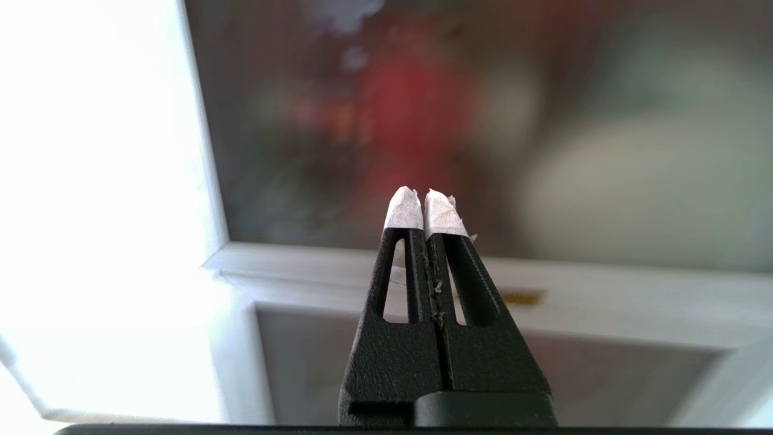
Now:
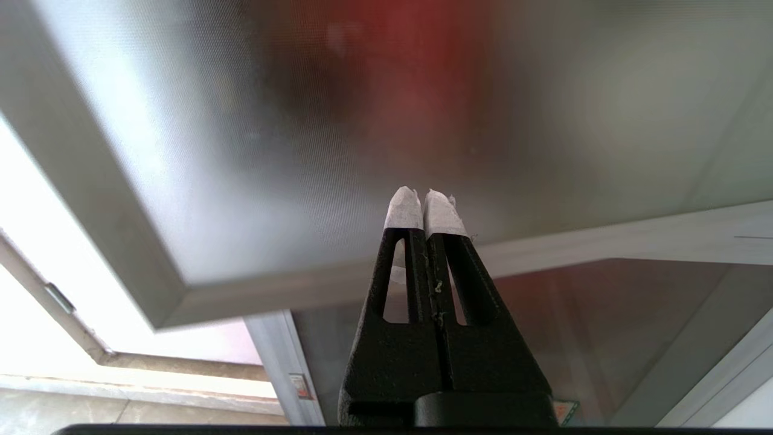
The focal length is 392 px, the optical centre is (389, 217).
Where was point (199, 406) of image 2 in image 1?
out of view
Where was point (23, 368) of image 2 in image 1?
out of view
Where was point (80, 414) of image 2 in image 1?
out of view
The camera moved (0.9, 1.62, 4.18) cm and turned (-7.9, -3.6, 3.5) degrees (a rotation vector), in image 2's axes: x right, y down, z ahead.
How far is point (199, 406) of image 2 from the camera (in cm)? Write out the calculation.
Match in image 1: out of view, so can't triangulate
Depth by eye ≈ 114.3 cm
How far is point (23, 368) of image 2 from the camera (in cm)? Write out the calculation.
Match in image 1: out of view, so can't triangulate
Depth by eye ≈ 112.3 cm
